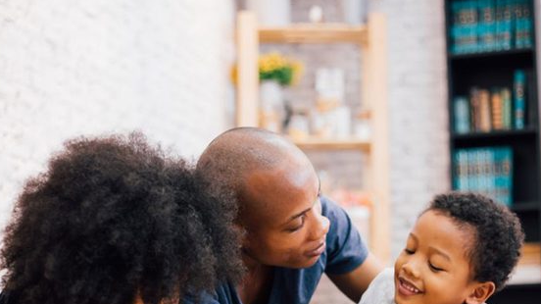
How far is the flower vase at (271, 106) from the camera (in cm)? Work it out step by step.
Edges: (271, 80), (271, 131)
Real span ≈ 35.0 cm
Span in the image = 131 − 80 = 51 px
Focal length ≈ 860 px
Distance from the camera = focal length × real span / span in the image = 860 × 35.0 / 51 = 590.2 cm
